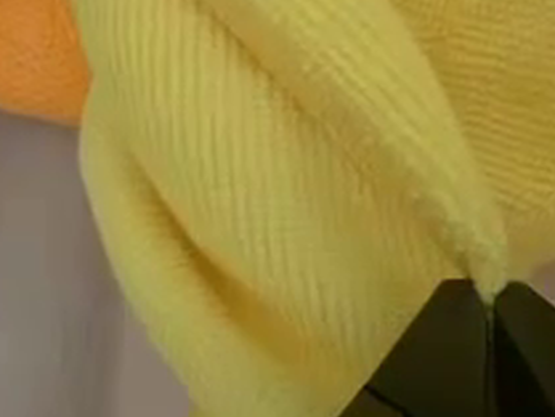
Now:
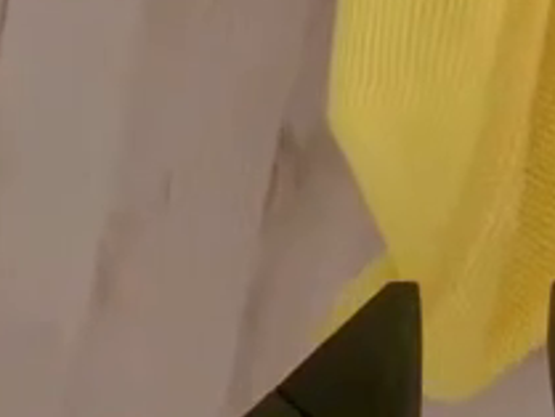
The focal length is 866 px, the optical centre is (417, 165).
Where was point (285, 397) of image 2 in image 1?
on the gripper
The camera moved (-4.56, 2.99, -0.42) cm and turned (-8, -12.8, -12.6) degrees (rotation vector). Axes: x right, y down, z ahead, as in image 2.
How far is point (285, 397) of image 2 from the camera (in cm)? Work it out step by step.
Same point in image 1: it moves with the camera, so can't triangulate
Estimated depth ≈ 7.3 cm
